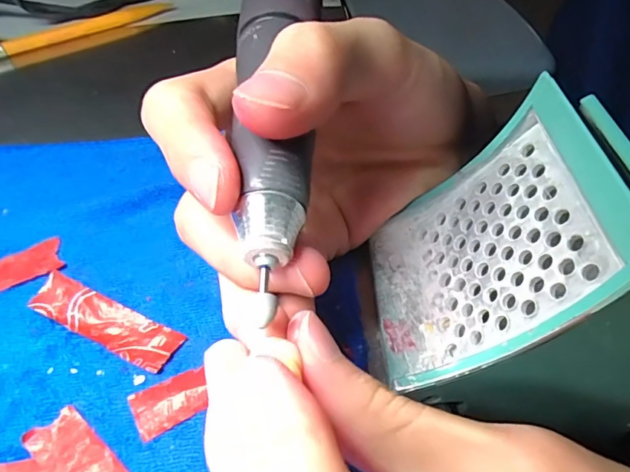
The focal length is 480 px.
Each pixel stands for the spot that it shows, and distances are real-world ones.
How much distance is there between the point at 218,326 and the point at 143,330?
0.087 ft

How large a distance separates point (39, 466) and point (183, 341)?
0.177 ft

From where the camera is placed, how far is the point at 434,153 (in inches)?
7.42

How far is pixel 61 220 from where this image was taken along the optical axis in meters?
0.211

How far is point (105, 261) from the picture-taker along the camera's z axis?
201 mm

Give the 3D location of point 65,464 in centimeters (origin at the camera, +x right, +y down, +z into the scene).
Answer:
(-7.5, 6.9, 14.9)

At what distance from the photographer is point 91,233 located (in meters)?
0.209

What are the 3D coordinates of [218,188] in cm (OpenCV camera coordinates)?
(-2.2, -1.1, 11.0)

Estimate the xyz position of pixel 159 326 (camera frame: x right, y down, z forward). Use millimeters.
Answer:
(-56, 33, 178)

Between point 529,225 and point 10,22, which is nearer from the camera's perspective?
point 529,225

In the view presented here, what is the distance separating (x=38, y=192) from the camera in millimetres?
230

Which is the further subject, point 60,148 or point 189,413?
point 60,148

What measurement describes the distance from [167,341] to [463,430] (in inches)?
4.38

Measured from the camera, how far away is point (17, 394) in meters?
0.166

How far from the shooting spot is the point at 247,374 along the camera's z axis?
0.095 metres

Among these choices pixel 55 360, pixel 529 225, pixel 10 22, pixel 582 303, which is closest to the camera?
pixel 582 303

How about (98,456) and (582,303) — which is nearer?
(582,303)

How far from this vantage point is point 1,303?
0.191 metres

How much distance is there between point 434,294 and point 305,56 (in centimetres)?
9.5

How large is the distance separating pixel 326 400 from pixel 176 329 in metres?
0.091

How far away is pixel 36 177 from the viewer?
0.779 feet

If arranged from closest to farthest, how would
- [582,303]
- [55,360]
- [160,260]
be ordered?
[582,303] → [55,360] → [160,260]

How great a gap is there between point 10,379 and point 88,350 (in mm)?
26
